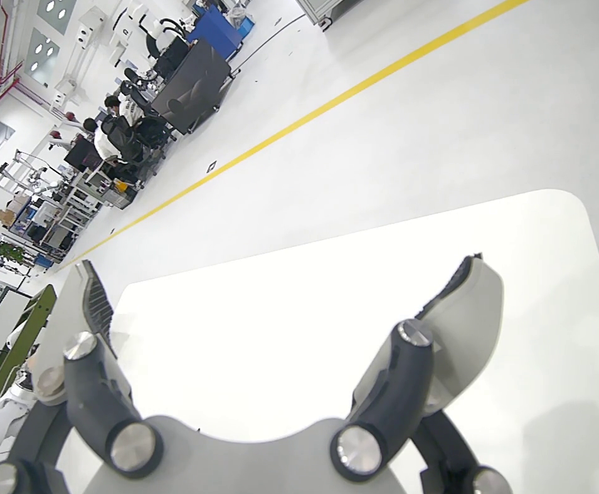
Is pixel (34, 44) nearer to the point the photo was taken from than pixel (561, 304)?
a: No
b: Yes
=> a: No
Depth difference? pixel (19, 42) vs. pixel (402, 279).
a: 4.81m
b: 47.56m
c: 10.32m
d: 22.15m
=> a: 4.81m
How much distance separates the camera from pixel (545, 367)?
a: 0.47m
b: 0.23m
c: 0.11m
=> b: 0.23m
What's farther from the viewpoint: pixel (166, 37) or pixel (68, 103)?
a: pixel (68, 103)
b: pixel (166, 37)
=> a: pixel (68, 103)
